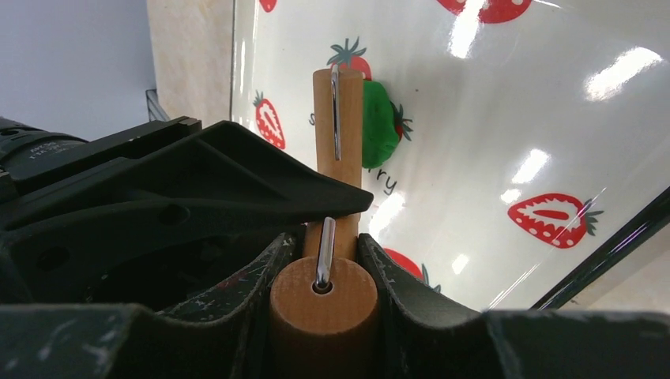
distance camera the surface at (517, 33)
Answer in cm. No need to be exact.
17 cm.
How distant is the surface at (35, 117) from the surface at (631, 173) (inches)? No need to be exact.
33 in.
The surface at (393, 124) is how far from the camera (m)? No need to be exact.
0.24 m.
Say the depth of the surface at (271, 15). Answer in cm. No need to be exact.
31 cm.
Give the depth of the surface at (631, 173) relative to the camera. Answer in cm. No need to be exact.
15 cm.
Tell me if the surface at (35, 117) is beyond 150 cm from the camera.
Nope.
